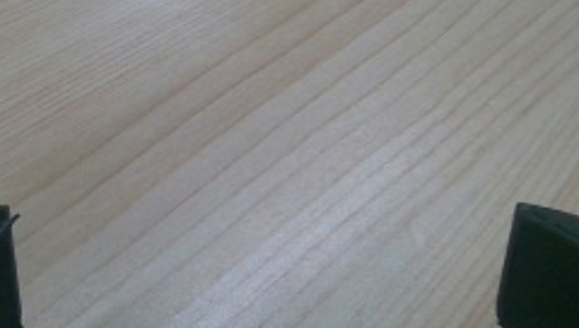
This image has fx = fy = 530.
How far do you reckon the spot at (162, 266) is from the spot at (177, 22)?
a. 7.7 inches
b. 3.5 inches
b
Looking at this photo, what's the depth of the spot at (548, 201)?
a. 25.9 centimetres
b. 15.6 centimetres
b
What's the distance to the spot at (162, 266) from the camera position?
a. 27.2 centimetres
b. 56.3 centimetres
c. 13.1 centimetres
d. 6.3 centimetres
c
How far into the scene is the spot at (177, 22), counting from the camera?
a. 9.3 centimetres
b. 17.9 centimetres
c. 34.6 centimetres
b
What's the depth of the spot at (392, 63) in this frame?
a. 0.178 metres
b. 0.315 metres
a
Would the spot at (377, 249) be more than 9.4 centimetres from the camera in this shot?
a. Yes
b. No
a
